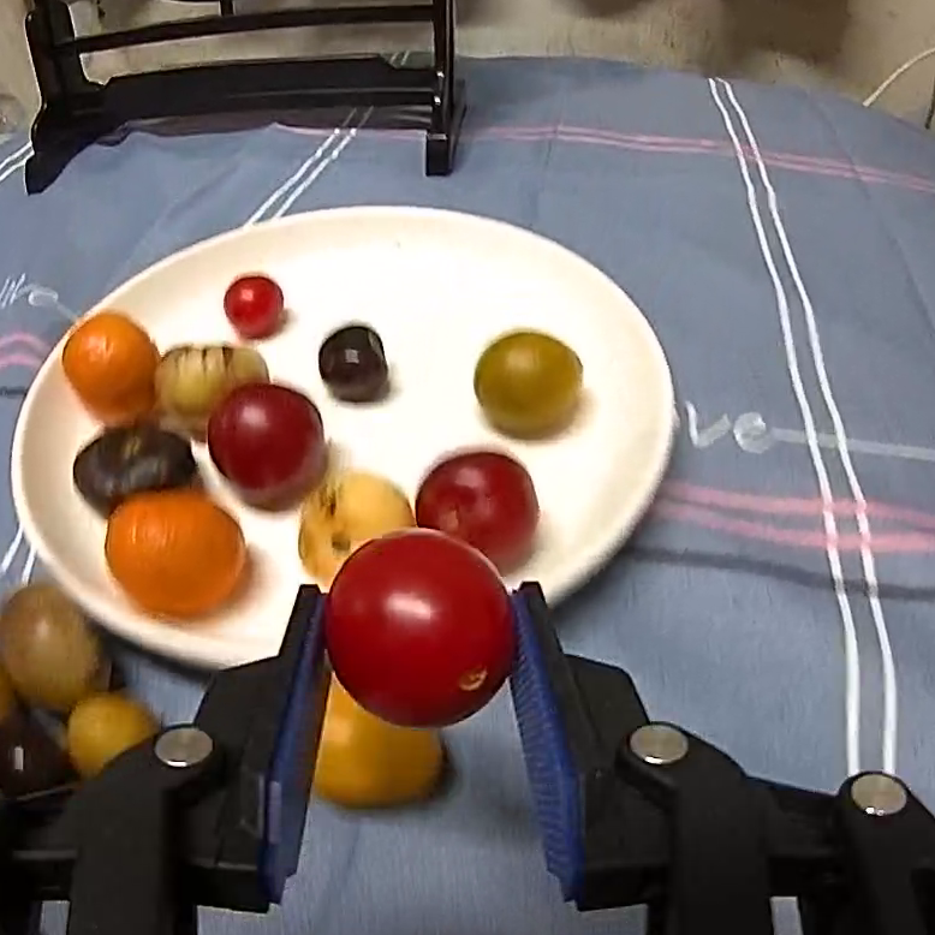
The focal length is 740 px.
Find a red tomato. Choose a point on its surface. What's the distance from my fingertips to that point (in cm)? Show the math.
Where the fingertips would meet: pixel (427, 622), depth ≈ 12.9 cm
Red tomato: pixel (421, 627), depth ≈ 10.4 cm
Forward = object depth − fingertip depth = 10.4 − 12.9 = -2.5 cm
Right of the fingertips ≈ -0.1 cm
Down from the fingertips ≈ -0.6 cm
Distance = √(forward² + right² + down²) = √((-2.5)² + (-0.1)² + (-0.6)²) = 2.6 cm
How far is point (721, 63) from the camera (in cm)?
99.5
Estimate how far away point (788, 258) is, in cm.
36.7
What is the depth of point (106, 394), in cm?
27.5
